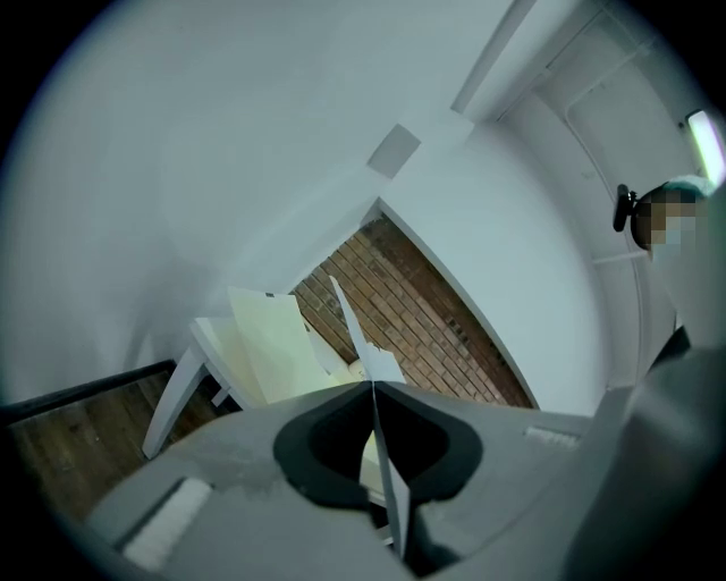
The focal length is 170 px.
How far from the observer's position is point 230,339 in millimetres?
284

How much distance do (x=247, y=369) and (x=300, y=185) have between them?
0.547m

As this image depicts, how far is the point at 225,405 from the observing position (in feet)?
2.324

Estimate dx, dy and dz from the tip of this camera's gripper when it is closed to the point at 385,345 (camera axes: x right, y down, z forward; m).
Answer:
(0.083, 0.209, 0.740)

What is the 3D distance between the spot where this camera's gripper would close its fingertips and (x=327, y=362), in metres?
0.582

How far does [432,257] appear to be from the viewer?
2.577ft

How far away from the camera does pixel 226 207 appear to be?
0.336m

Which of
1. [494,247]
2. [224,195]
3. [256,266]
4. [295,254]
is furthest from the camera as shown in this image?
[494,247]

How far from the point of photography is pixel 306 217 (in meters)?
0.645

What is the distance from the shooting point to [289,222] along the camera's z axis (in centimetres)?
58.4

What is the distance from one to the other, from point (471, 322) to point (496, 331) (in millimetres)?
158

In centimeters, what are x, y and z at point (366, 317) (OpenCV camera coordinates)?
(-0.2, 11.5, 85.0)

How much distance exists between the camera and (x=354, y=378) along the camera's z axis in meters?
0.719

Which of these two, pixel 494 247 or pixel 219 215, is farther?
pixel 494 247

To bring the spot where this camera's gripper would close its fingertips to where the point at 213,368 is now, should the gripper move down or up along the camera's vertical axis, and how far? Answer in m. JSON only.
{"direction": "down", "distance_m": 0.083}

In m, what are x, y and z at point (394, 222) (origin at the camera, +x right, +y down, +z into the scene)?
(0.148, -0.393, 0.894)

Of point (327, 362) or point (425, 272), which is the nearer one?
point (327, 362)

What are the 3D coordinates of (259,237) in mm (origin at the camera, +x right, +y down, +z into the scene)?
(-367, -192, 509)

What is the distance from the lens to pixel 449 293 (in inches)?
35.35

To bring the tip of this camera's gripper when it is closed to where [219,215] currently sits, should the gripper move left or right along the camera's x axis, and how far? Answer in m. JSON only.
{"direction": "left", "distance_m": 0.388}

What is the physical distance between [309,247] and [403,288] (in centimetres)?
50.1

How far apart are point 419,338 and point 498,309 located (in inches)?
17.83

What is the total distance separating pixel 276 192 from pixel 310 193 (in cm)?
15.5

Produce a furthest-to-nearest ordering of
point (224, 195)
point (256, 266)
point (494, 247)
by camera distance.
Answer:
point (494, 247) → point (256, 266) → point (224, 195)

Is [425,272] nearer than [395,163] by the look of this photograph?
No

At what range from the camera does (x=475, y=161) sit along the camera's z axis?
0.792 m

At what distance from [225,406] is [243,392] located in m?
0.911
